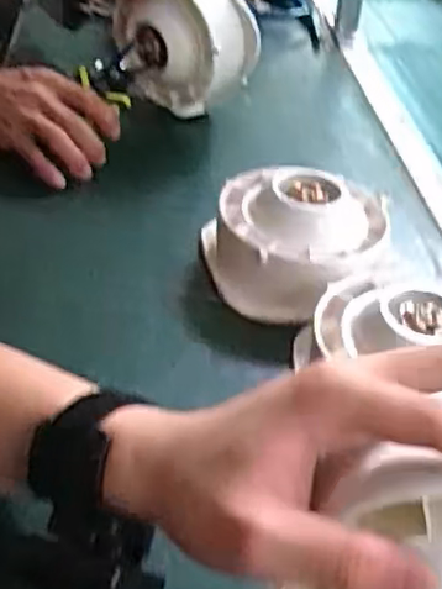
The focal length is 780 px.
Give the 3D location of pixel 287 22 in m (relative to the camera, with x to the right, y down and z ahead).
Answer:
(0.086, -0.357, 1.000)

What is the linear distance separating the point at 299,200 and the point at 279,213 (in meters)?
0.018

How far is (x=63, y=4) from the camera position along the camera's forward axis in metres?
0.864

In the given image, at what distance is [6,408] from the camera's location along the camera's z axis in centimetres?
35.5

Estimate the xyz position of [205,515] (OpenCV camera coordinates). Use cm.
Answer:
(-0.5, 7.8, 28.6)

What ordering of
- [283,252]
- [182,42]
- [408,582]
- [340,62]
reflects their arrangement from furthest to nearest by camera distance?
[340,62] > [182,42] > [283,252] > [408,582]

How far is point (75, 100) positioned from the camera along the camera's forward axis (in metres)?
0.680

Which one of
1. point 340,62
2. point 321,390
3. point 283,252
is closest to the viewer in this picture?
point 321,390

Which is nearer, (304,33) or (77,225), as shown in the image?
(77,225)

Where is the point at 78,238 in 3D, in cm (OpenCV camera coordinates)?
(-11.5, -4.6, 64.7)

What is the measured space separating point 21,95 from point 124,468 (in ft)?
1.456

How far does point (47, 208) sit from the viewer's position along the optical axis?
2.191 feet

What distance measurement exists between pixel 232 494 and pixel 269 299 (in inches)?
11.36

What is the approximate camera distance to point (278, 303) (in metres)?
0.553

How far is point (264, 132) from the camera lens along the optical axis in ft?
2.753

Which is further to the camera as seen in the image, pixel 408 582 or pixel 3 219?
pixel 3 219

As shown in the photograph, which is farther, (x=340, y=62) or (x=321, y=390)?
(x=340, y=62)

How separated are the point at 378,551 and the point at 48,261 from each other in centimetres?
44.8

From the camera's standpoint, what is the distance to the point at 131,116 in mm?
790

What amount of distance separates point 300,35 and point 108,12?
0.827 ft

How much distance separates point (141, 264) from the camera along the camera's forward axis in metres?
0.626

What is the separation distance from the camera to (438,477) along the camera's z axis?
0.274 metres
